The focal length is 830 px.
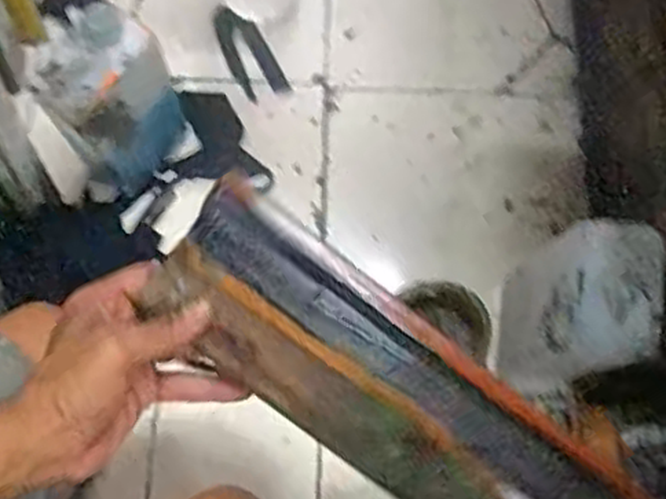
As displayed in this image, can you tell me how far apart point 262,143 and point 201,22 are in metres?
0.148

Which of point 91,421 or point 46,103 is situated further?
point 46,103

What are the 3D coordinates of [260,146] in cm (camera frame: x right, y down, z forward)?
(-7.1, -10.0, 80.3)

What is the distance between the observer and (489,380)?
0.482 metres

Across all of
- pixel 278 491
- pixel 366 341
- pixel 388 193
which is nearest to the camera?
pixel 366 341

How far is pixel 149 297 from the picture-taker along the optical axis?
1.451ft

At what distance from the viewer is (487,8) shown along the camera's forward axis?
2.850 feet

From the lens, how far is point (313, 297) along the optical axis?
1.470ft

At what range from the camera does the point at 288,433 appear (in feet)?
2.427

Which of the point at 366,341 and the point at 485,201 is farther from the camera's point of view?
the point at 485,201

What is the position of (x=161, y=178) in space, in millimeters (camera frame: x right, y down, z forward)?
(-166, -69, 790)

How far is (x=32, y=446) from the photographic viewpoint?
0.399 meters

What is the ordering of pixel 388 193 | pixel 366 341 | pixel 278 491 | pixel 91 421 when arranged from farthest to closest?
pixel 388 193 > pixel 278 491 > pixel 366 341 > pixel 91 421

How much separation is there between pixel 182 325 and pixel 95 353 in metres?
0.047

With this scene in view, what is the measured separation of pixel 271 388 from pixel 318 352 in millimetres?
35

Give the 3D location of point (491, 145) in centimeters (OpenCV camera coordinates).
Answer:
(15.5, -10.3, 82.6)

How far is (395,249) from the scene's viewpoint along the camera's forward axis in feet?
2.643

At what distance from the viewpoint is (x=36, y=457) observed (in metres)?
0.402

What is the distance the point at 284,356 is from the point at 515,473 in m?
0.147

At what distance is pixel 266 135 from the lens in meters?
0.808

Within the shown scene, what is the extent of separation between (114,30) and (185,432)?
13.95 inches

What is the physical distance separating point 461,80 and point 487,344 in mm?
271

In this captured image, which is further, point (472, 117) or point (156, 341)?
point (472, 117)
